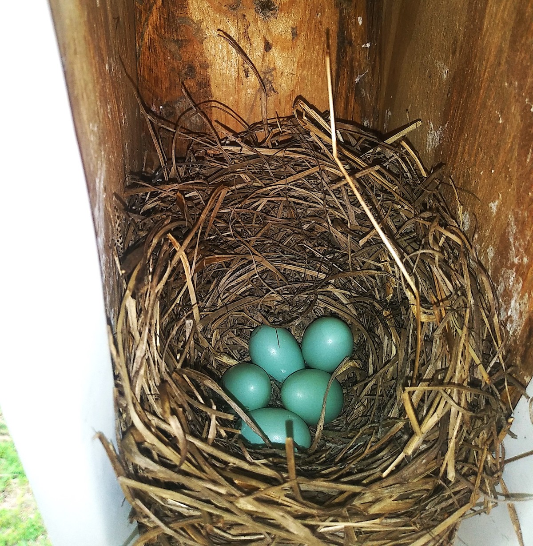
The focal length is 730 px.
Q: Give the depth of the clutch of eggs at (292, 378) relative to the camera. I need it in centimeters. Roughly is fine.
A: The distance between the camera and the clutch of eggs at (292, 378) comes out to 23 cm.
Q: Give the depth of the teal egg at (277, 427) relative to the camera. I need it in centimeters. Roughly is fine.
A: The distance between the camera and the teal egg at (277, 427) comes out to 21 cm.
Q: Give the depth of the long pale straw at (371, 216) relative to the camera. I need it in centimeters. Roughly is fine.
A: The distance between the camera and the long pale straw at (371, 216) comes out to 18 cm.
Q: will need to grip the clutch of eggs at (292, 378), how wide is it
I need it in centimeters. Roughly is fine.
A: The estimated width of the clutch of eggs at (292, 378) is 4 cm.
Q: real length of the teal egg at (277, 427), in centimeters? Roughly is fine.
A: A ruler laid along the teal egg at (277, 427) would read about 2 cm.
